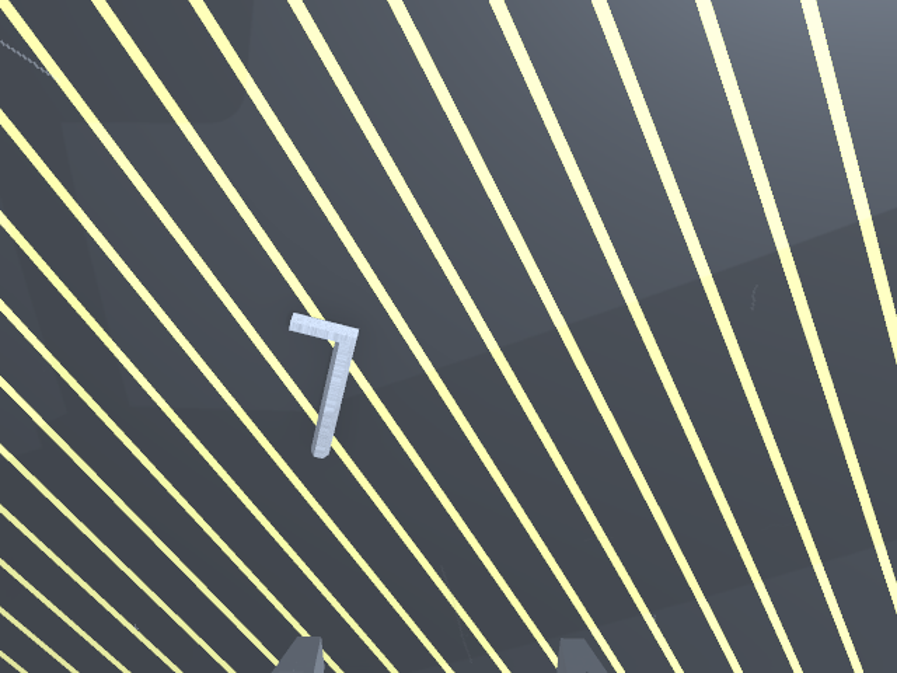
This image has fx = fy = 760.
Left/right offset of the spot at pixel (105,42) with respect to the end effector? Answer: 7.8 cm to the left
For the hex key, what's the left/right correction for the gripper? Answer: 3.1 cm to the left
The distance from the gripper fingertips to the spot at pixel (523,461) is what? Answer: approximately 9.9 cm
